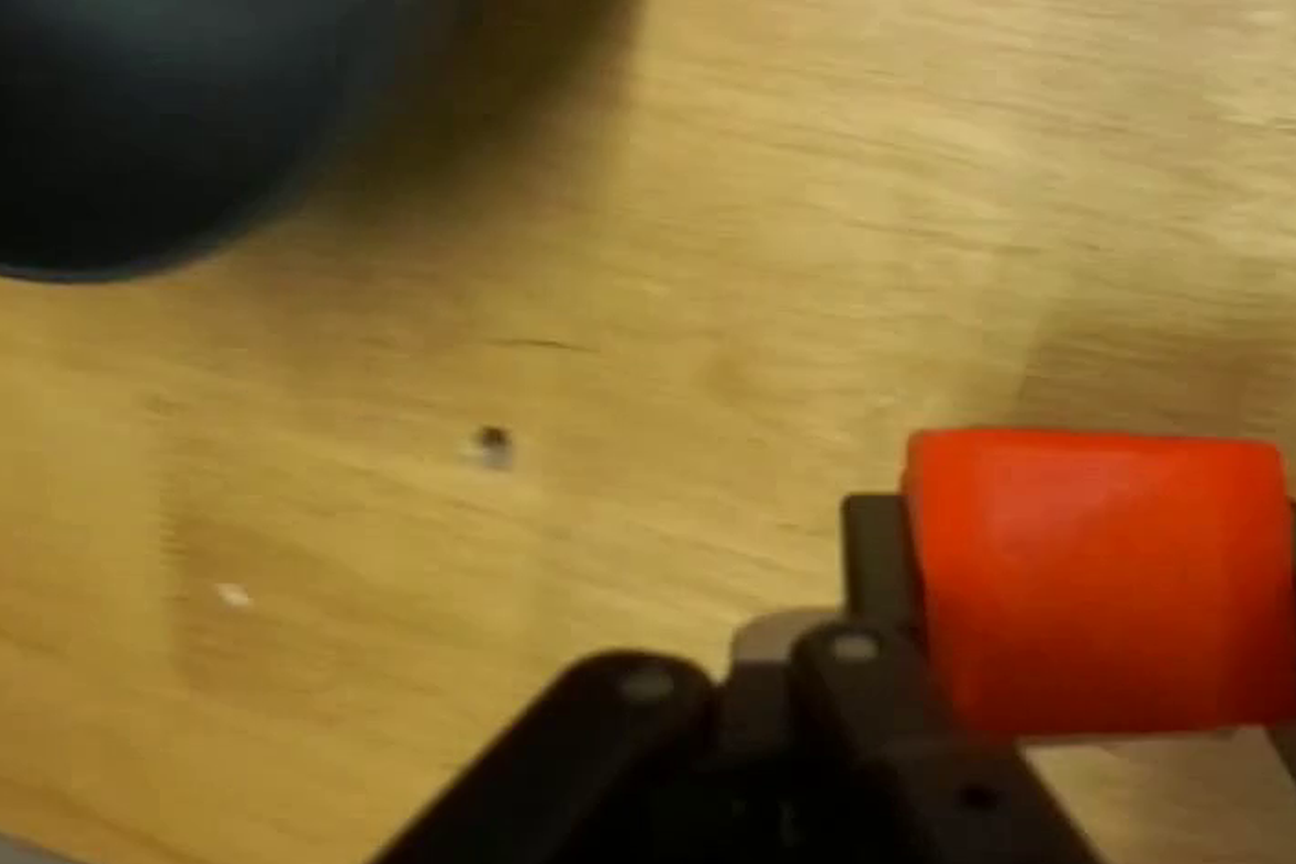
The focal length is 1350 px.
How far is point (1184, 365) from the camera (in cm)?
22.9
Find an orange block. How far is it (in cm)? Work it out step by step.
Position in the image: (1113, 580)
Edges: (920, 587), (1294, 573)
Span in pixels = sqrt((1294 - 920)**2 + (587 - 573)**2) = 374 px
Actual span ~ 4.1 cm
Depth = focal length * actual span / span in pixels = 1350 * 4.1 / 374 = 14.8 cm
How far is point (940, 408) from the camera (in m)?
0.245
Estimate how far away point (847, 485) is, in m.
0.254
